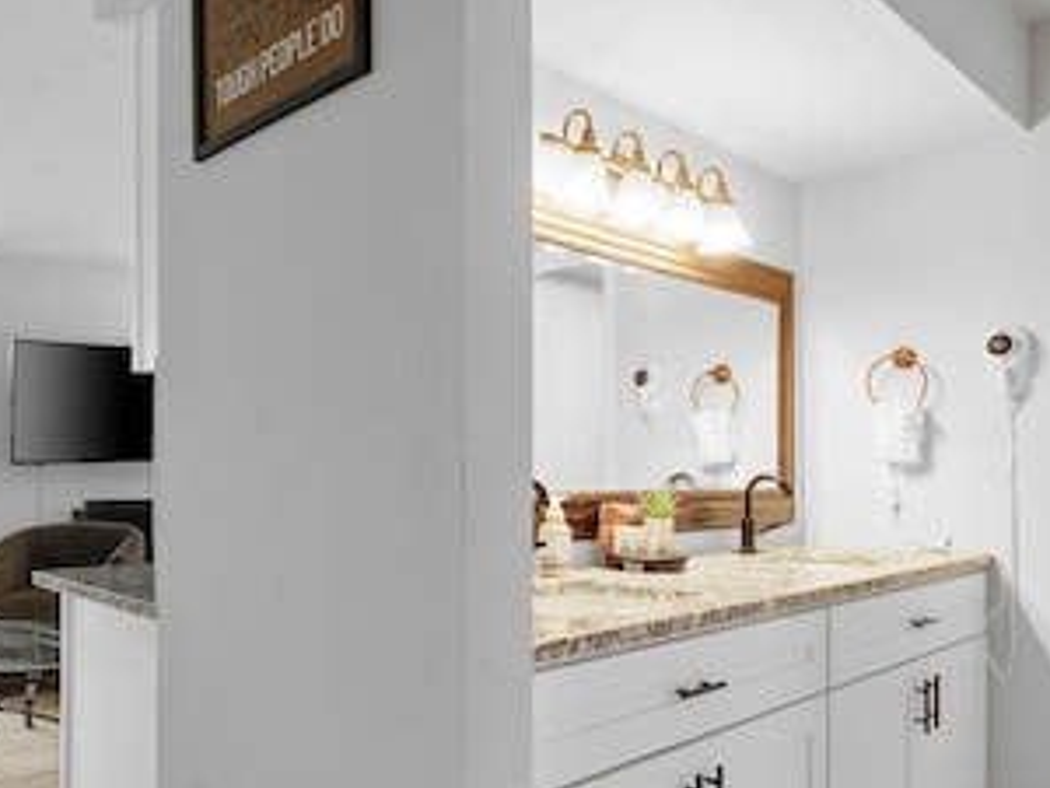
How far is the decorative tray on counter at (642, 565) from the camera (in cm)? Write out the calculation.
Edge pixels: (605, 563), (688, 563)
Physical span ~ 20.8 cm
Apparent span = 688 - 605 = 83 px
Focal length ~ 970 px
Distance from the camera = focal length * physical span / apparent span = 970 * 20.8 / 83 = 243.1 cm
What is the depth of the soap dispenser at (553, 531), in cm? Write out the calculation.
Edge pixels: (553, 497), (553, 575)
Physical span ~ 19.3 cm
Apparent span = 575 - 497 = 78 px
Distance from the camera = focal length * physical span / apparent span = 970 * 19.3 / 78 = 240.0 cm
